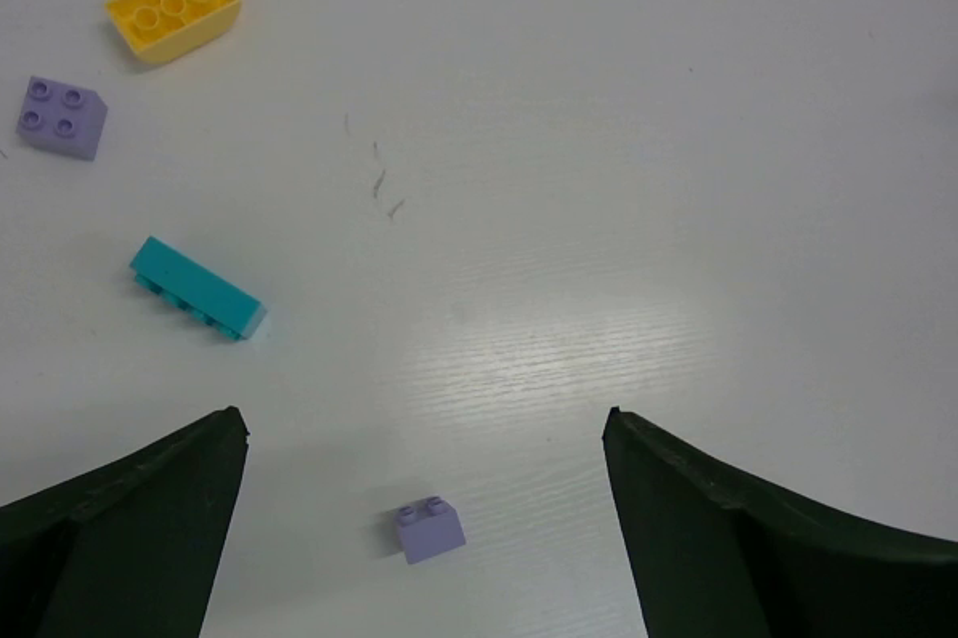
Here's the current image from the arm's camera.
If this photo were flipped vertically, which side would the yellow plastic brick at x=164, y=18 be on, right or left?
Answer:
left
Which of the yellow plastic brick at x=164, y=18 or the small pale purple cube at x=61, y=121 sits with a smaller gap to the image's lower border?
Answer:
the small pale purple cube
If you counted objects on each side of the photo's vertical midline, which side's count, left or right, would leave out the yellow plastic brick at x=164, y=18?
Answer:
right
